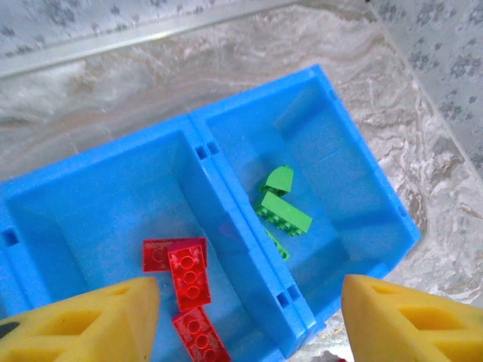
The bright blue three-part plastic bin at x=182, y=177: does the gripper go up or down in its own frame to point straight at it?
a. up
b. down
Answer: b.
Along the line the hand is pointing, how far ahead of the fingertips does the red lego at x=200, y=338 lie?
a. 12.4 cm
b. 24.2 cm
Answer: a.
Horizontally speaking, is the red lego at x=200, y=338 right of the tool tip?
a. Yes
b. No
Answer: b.
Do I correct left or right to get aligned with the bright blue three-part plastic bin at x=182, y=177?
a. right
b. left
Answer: b.
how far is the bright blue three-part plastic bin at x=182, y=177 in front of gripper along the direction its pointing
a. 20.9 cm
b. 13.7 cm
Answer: a.
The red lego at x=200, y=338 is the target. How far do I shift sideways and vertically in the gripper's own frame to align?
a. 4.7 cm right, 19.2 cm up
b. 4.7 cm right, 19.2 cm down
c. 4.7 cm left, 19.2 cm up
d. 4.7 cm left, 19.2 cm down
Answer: d.
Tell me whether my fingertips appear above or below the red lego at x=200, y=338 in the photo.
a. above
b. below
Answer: a.
